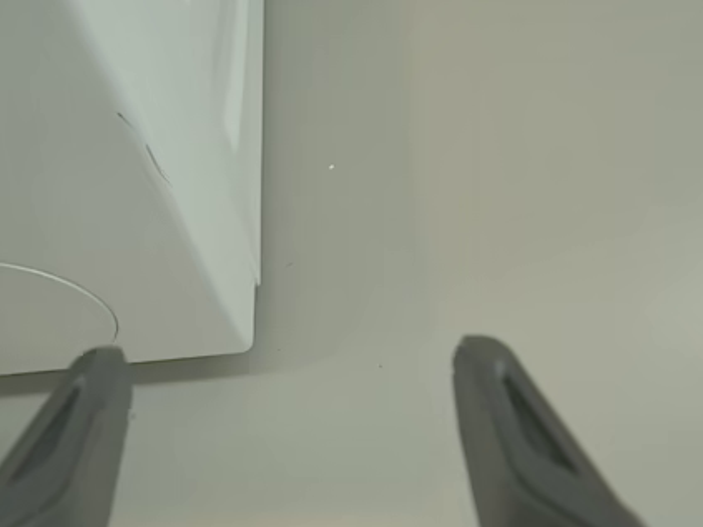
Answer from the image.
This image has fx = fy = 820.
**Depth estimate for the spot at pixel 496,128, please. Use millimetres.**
510 millimetres

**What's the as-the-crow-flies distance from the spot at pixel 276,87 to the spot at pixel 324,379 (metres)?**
0.216 metres

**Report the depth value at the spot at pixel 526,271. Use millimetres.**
455 millimetres

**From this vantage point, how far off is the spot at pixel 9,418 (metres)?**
0.436 metres

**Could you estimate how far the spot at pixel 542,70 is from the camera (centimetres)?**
53.0 centimetres

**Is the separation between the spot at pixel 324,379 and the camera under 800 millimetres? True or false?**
true

